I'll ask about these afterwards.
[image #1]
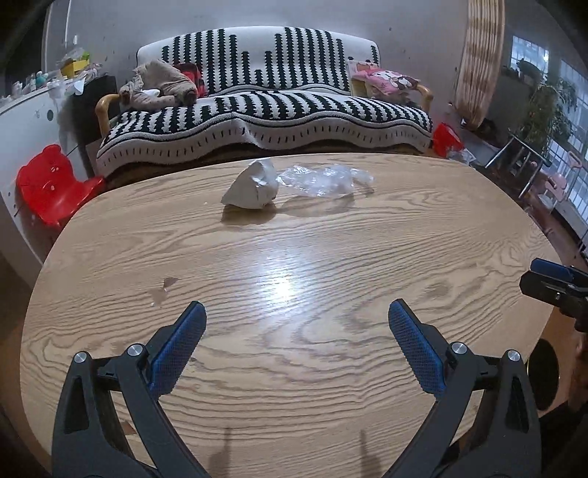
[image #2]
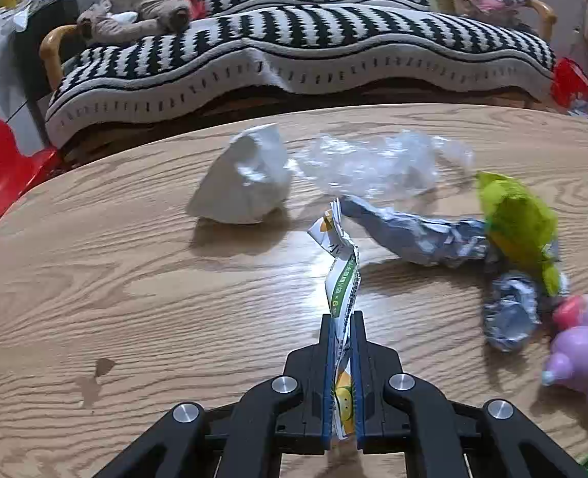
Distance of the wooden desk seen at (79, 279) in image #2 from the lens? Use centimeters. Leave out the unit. 23.0
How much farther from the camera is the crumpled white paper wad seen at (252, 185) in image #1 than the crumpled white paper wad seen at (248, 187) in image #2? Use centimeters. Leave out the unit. 7.6
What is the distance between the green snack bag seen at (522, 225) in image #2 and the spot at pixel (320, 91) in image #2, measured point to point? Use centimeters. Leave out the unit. 70.8
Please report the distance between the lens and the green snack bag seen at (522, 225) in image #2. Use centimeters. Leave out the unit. 15.2
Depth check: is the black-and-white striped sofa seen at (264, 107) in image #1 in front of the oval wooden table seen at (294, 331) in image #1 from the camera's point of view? nope
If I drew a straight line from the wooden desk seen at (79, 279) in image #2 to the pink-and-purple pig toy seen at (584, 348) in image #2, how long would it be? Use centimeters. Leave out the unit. 37.4
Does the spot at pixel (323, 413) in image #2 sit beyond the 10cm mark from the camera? nope
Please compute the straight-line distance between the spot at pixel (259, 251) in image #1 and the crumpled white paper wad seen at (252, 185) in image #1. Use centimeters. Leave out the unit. 9.2
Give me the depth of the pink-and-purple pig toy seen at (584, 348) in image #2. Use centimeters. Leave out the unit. 11.5
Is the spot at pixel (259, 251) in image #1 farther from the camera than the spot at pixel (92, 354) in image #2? yep
